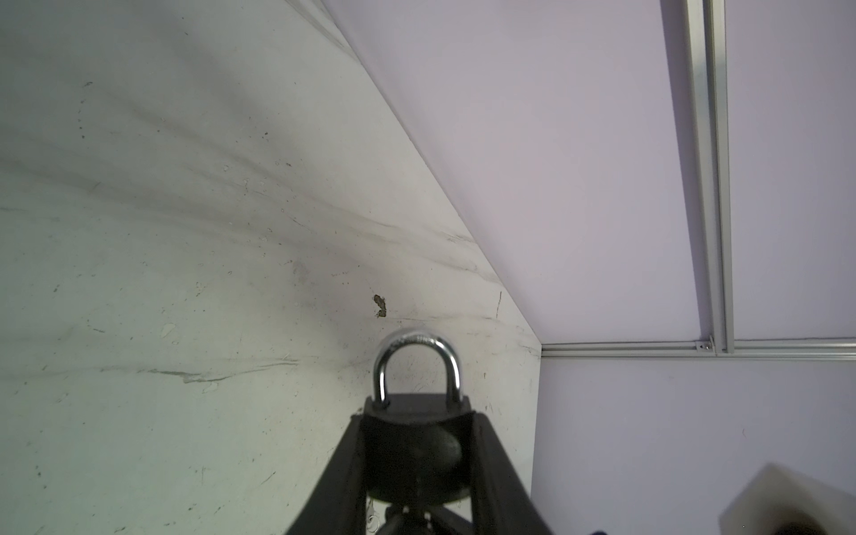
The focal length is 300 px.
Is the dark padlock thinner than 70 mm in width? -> Yep
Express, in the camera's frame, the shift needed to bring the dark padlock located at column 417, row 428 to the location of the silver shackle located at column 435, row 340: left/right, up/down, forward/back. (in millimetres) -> 5 mm right; 22 mm up; 4 mm forward
